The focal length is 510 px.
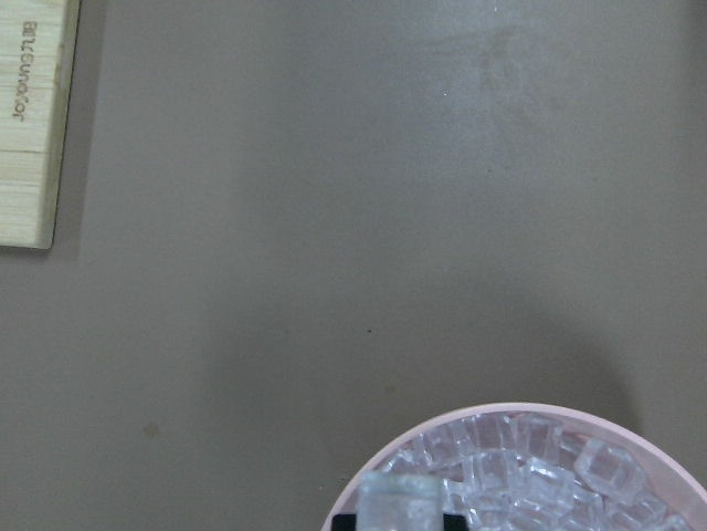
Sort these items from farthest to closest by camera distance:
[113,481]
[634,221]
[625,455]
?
[113,481] > [634,221] > [625,455]

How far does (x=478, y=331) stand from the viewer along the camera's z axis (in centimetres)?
32.9

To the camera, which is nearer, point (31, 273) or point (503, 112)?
point (503, 112)

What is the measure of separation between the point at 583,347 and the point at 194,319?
255 millimetres

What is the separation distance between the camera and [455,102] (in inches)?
13.37

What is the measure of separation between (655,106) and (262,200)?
0.263 metres

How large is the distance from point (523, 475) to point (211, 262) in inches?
9.14

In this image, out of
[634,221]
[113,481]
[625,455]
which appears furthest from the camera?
[113,481]

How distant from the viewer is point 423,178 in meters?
0.339

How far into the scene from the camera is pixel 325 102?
0.349m

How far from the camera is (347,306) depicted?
1.110 feet

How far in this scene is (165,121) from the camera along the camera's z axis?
1.178 ft

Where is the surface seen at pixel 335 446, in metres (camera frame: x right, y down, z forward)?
(-0.013, 0.119, 0.334)

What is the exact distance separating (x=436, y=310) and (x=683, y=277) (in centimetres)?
15.4

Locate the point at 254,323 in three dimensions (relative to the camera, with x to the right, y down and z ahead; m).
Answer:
(-0.067, 0.040, 0.344)

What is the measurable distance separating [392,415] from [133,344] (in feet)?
0.602

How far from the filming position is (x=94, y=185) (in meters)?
0.361

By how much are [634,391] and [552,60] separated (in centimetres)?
21.8

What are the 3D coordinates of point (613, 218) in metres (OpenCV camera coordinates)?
(0.165, -0.029, 0.325)

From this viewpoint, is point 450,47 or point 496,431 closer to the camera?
point 496,431

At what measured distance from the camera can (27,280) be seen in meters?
0.362

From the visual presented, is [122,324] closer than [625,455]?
No

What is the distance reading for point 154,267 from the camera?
0.354m
